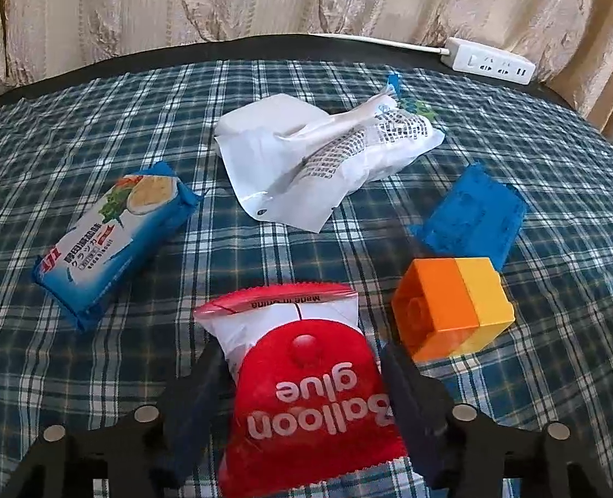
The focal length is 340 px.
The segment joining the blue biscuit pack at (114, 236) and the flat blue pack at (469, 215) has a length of 17cm.
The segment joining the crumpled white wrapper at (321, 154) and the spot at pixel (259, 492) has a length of 14cm.
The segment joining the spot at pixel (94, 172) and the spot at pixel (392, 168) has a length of 19cm.
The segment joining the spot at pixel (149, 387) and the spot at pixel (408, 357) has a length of 10cm.
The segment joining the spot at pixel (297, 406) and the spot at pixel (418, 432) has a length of 4cm.
